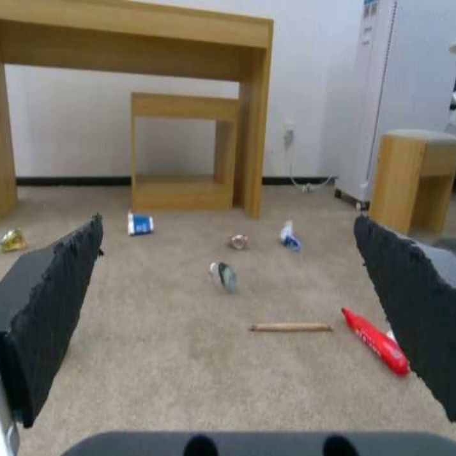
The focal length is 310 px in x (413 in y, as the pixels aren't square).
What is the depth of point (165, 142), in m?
2.090
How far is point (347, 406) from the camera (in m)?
0.698
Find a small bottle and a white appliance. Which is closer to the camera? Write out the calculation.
Small bottle: pixel (220, 269), depth: about 105.4 cm
White appliance: pixel (403, 78), depth: about 178.0 cm
Comparison: 105.4 < 178.0
Closer to the camera: small bottle
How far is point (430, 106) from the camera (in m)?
1.858
